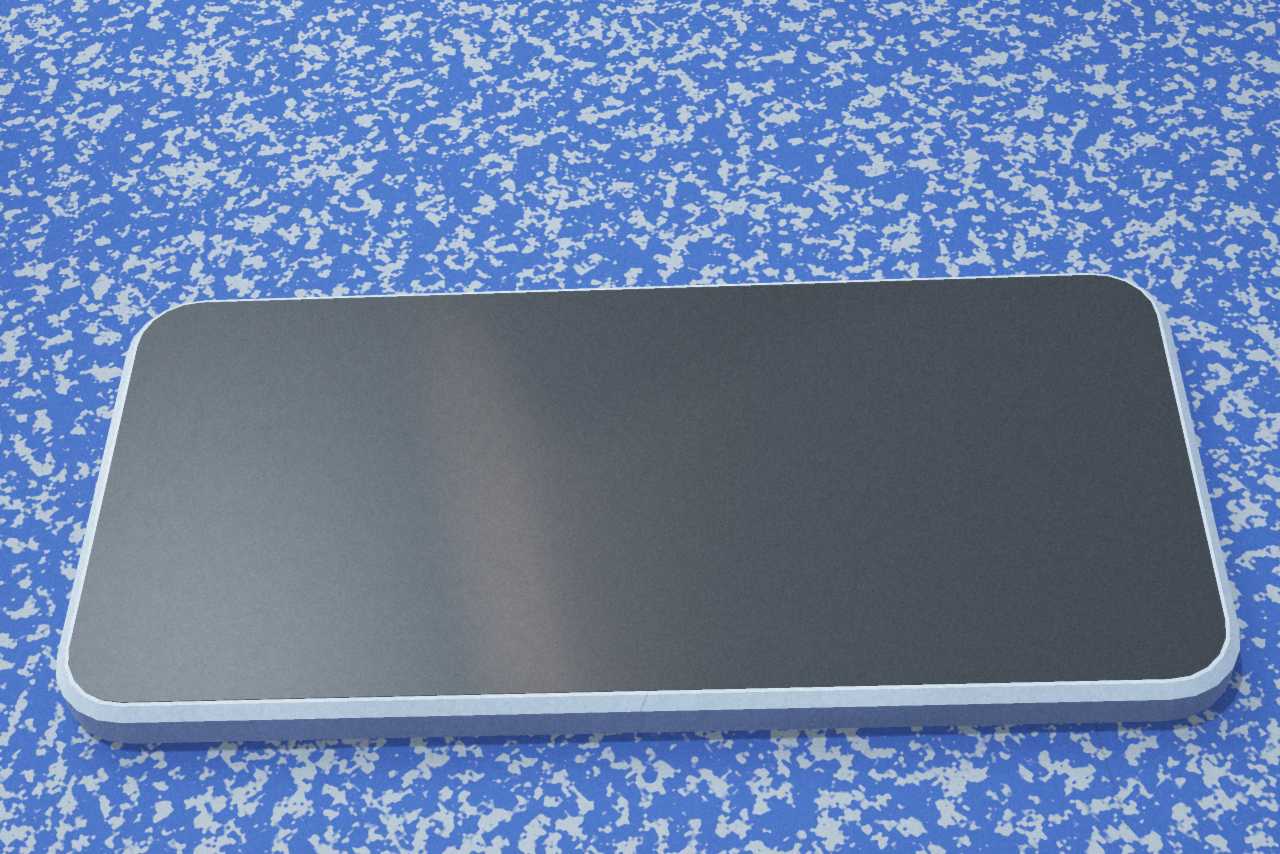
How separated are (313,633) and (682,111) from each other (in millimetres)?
117

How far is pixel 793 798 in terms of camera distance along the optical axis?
24.0 cm

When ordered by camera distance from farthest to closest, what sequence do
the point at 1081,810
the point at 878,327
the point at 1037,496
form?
the point at 878,327 > the point at 1037,496 > the point at 1081,810

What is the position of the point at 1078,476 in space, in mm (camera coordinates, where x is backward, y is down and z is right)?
(-259, 7, 58)

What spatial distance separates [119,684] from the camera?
0.246 m

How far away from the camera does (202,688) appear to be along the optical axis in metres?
0.245

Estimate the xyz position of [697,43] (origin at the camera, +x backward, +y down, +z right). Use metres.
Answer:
(-0.333, -0.065, 0.010)

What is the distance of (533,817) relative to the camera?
0.789ft

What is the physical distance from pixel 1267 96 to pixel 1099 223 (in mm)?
42

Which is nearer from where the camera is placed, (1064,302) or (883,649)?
(883,649)

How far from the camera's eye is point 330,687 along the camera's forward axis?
0.801 ft

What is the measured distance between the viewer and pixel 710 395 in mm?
272

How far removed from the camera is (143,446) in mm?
271

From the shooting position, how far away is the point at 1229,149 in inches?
12.20

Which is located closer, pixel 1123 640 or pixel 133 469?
pixel 1123 640

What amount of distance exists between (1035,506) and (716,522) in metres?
0.042

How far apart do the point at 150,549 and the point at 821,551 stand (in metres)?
0.088

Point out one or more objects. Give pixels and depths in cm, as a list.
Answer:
- phone (650,515): 25.9 cm
